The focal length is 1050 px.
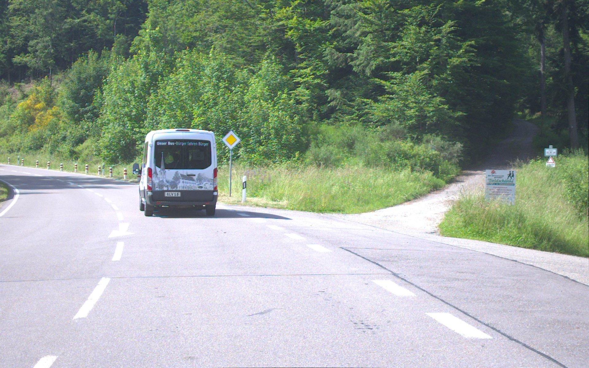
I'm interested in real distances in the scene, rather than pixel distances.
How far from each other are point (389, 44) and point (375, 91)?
3.37 metres

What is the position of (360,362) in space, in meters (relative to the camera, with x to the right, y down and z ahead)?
(0.53, 1.41, 8.21)

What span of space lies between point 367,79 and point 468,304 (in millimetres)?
54930

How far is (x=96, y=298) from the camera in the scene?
1193 centimetres

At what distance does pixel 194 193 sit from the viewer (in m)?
28.6

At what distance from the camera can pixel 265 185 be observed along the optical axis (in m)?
46.1

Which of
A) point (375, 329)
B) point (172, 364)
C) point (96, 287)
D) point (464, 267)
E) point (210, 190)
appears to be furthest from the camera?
point (210, 190)

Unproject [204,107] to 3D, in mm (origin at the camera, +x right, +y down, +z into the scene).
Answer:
(-5879, -4839, 69873)

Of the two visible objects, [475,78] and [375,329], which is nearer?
[375,329]

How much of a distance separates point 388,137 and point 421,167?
2506mm

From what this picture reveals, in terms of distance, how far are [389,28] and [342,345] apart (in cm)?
5579

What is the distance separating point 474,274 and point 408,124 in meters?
43.3

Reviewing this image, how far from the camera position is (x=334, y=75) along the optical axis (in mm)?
69393

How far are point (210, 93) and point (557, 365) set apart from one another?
2400 inches

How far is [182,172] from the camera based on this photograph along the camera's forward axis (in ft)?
93.2

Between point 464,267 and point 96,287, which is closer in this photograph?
point 96,287

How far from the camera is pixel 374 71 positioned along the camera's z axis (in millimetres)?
66150

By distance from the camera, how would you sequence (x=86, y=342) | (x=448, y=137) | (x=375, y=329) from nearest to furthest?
1. (x=86, y=342)
2. (x=375, y=329)
3. (x=448, y=137)

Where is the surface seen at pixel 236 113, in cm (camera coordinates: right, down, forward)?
(-322, -381, 6043)

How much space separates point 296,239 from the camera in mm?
20927

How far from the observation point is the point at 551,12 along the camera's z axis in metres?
63.9

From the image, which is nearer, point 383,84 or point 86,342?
point 86,342

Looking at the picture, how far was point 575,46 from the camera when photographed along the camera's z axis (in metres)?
71.8
